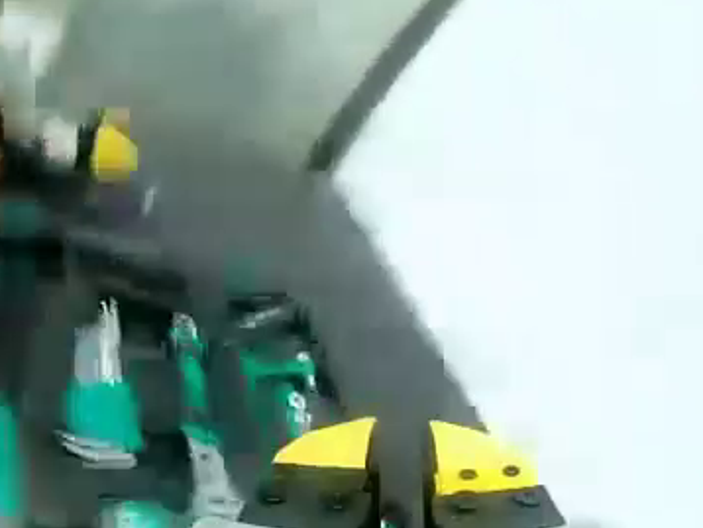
Operator: Looking at this photo, is point (317, 228) or point (556, 40) farther from where the picture was taken?
Robot: Point (317, 228).
Operator: Work out how far point (540, 334) is from the camera's viewpoint.
Robot: Approximately 46.1 cm.
Operator: What's the z-distance of point (619, 468) from the camera?
Robot: Approximately 35.0 cm.
Operator: How far away from the viewer does point (674, 275) sit?
Robot: Approximately 34.1 cm.
Operator: From the camera's viewpoint, is point (193, 391) closer in than point (672, 95)?
Robot: Yes.
Operator: Calculate the distance from point (674, 275) to point (193, 391).
Robot: Approximately 46.5 cm.
